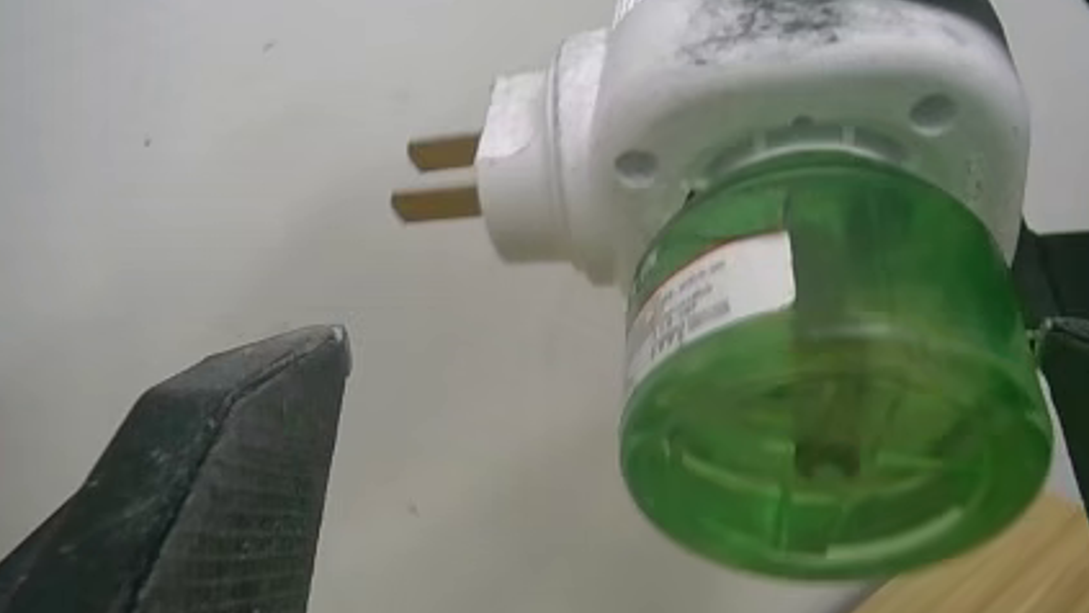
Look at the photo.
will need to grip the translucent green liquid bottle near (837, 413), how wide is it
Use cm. 4.0 cm
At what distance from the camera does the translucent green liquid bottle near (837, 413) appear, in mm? 97 mm
